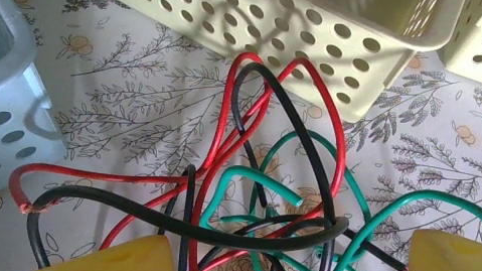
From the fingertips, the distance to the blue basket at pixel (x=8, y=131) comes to 0.127 meters.
